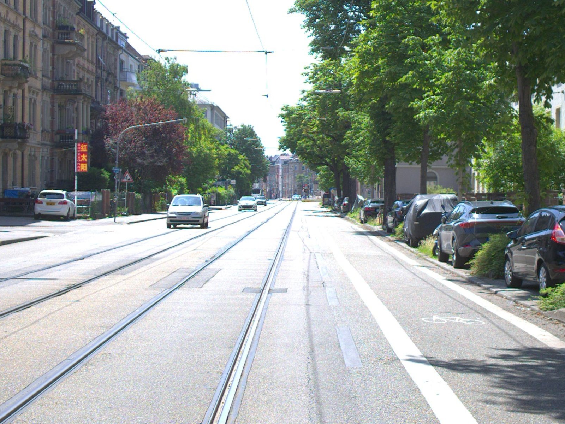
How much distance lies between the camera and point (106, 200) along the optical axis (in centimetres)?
6847

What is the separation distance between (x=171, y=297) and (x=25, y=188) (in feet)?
183

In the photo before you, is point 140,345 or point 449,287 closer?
point 140,345

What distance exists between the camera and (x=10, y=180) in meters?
71.0

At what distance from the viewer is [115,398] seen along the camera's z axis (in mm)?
8812

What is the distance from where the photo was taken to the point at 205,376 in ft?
32.5

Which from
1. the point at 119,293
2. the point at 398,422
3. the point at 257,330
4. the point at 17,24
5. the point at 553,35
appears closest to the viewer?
the point at 398,422

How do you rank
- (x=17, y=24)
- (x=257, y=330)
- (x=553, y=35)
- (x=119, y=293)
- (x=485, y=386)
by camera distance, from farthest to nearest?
(x=17, y=24) → (x=553, y=35) → (x=119, y=293) → (x=257, y=330) → (x=485, y=386)

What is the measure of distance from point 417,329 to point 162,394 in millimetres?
5515

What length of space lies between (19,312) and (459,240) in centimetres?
1558

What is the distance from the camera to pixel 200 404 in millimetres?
8724

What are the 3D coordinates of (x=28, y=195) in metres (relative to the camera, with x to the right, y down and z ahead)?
(-15.03, -0.98, 71.66)

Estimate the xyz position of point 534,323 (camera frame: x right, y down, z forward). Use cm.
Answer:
(317, 140, 1522)

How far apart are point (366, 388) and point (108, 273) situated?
13.1 m

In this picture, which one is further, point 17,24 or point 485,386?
point 17,24

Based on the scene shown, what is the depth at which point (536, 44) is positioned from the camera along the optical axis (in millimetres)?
22480

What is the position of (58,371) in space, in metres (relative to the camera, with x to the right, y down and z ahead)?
(-1.86, 1.32, 10.10)

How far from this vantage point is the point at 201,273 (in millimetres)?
22485

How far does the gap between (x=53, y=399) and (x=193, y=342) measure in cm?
332

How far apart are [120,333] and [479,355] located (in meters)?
3.81

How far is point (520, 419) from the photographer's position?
8408 mm

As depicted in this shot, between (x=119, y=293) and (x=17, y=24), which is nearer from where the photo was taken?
(x=119, y=293)

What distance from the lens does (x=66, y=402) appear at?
8.69m
